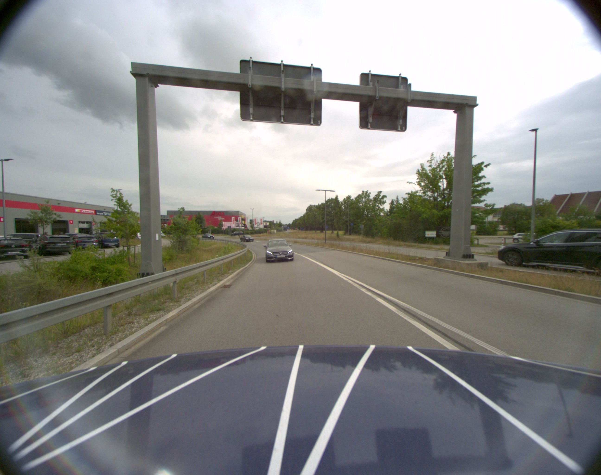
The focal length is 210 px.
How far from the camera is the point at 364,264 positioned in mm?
11266

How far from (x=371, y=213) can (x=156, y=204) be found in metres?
34.5

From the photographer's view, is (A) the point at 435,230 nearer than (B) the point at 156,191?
No

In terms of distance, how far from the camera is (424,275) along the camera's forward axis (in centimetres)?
792

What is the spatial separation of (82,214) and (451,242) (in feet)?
192

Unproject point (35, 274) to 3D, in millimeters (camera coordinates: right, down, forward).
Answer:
(-14523, 1895, 11518)

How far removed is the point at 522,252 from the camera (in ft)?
29.3

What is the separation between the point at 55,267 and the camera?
1087cm

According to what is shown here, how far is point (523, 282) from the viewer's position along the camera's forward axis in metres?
5.88

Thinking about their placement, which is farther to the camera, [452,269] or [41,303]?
[41,303]

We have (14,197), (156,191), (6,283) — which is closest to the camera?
(156,191)

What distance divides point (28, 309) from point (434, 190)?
106ft

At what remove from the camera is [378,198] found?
39999mm

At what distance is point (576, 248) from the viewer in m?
7.35

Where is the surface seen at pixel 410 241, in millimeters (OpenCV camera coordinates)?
(13166, 241, 25451)

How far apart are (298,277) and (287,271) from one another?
5.18 feet

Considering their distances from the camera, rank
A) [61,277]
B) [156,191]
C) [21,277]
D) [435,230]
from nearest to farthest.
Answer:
[156,191] < [21,277] < [61,277] < [435,230]

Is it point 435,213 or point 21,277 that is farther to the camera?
point 435,213

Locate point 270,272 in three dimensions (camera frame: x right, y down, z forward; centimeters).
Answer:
(-153, 160, 1046)

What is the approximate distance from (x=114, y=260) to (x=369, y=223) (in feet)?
114

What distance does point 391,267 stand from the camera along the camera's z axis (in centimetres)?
994

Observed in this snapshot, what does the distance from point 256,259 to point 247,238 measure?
29.5 m

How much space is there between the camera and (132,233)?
16.6m
